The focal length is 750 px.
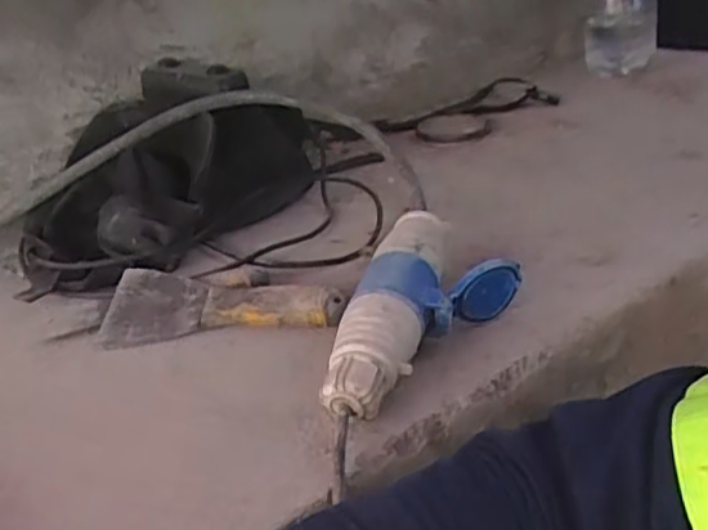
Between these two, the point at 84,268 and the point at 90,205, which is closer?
the point at 84,268

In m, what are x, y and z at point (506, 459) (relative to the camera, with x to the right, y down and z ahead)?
(0.056, 0.071, 0.272)

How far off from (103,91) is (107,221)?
7.60 inches

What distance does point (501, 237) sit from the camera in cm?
62.1

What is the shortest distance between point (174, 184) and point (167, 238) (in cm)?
6.7

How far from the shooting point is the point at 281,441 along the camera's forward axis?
0.420m

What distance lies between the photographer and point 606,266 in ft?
1.767

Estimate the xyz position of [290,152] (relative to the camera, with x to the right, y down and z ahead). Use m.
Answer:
(-0.068, -0.121, 0.800)

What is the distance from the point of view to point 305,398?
17.58 inches

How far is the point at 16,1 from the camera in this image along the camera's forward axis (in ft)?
2.138

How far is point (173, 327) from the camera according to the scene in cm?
53.6

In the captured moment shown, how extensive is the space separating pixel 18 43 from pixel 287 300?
1.218 ft

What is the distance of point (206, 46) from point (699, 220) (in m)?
0.513

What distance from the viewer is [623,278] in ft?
1.738

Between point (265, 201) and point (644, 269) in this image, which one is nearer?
point (644, 269)

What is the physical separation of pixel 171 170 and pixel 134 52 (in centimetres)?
16.2

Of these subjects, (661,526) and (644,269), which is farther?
(644,269)

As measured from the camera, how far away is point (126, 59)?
0.741 metres

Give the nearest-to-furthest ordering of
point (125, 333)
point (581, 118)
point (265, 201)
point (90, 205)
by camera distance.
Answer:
point (125, 333)
point (90, 205)
point (265, 201)
point (581, 118)

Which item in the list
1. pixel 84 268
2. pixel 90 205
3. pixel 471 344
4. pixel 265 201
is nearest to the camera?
pixel 471 344

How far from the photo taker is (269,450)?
413 millimetres

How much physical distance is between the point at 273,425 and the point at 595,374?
0.215 m

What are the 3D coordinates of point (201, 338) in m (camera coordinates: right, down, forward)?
(-0.107, 0.052, 0.523)
